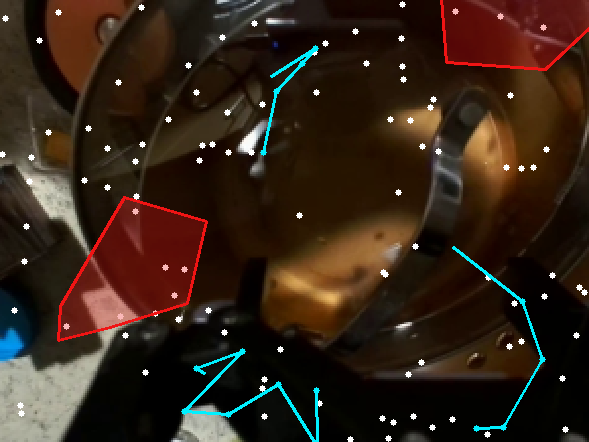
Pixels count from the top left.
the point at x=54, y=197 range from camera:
422 millimeters
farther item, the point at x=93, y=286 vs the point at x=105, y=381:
The point at x=93, y=286
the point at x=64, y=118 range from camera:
394 millimeters
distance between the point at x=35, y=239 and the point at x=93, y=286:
72 millimeters
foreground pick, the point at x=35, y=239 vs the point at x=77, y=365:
The point at x=35, y=239
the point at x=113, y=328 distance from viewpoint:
458 millimeters
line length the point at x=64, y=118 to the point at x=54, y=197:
77 millimeters
